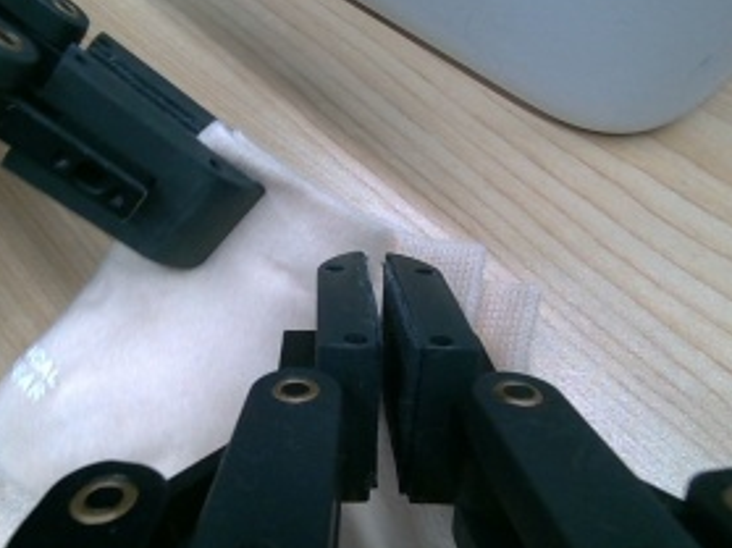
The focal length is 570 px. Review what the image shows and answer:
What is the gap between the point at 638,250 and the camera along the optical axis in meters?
0.142

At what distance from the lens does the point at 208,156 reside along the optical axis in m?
0.102

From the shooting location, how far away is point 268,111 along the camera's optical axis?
0.531 ft

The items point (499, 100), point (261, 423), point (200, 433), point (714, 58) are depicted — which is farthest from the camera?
point (499, 100)

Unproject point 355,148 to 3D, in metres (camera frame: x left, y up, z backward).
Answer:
(0.003, 0.034, -0.156)

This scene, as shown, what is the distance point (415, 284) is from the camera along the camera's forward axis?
0.089 meters

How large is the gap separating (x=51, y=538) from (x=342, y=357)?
3.7 cm

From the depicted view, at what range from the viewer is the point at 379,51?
17.4 cm

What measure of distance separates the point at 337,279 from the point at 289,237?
2.0cm

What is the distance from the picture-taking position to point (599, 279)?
0.451 feet

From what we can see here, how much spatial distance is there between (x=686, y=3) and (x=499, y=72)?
49mm

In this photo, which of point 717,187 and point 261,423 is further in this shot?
point 717,187

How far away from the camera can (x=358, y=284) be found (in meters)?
0.088

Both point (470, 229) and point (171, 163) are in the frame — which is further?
point (470, 229)

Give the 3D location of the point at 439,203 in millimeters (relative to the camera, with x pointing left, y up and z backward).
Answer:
(-18, 18, -147)

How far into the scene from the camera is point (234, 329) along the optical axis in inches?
4.02

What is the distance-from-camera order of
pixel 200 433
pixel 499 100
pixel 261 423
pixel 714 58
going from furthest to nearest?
pixel 499 100 → pixel 714 58 → pixel 200 433 → pixel 261 423

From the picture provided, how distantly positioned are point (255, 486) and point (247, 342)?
0.167ft

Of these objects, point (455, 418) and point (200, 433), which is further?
point (200, 433)

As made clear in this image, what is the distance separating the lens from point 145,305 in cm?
10.5

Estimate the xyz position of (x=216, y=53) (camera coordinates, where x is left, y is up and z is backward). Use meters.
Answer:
(0.046, 0.068, -0.174)

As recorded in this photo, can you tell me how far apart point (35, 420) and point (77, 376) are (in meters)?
0.010

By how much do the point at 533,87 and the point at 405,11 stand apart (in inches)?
1.77
